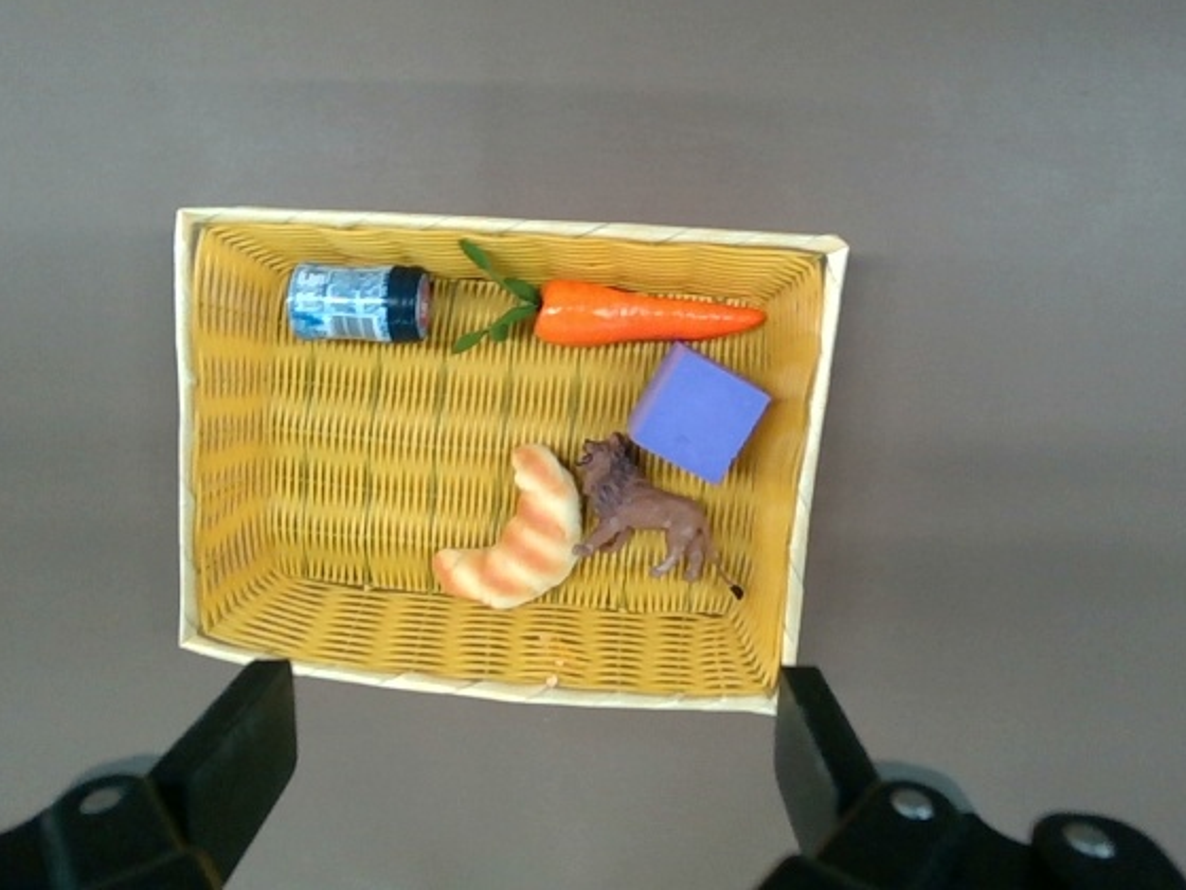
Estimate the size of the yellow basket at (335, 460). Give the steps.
Real span ≈ 38.2 cm
Opposite edges: (181, 444), (811, 475)
Apparent span = √((811 − 181)² + (475 − 444)²) = 631 px
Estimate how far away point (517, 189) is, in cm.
53.5
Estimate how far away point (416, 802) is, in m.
0.597
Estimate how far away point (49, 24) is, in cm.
53.7
